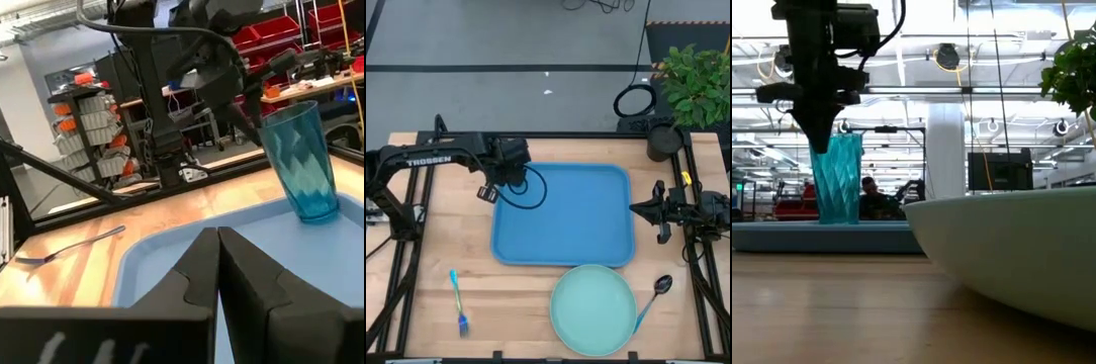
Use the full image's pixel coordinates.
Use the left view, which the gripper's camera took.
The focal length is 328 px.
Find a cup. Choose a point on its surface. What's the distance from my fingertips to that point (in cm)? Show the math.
Where the fingertips would meet: pixel (215, 239), depth ≈ 10.9 cm
Cup: pixel (301, 162), depth ≈ 43.1 cm
Ahead = object depth − fingertip depth = 43.1 − 10.9 = 32.2 cm
Right of the fingertips ≈ 14.5 cm
Down from the fingertips ≈ -4.6 cm
Total distance = √(ahead² + right² + down²) = √(32.2² + 14.5² + (-4.6)²) = 35.6 cm
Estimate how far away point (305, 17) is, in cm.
363.8
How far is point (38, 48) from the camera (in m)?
4.851
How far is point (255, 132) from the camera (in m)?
0.452
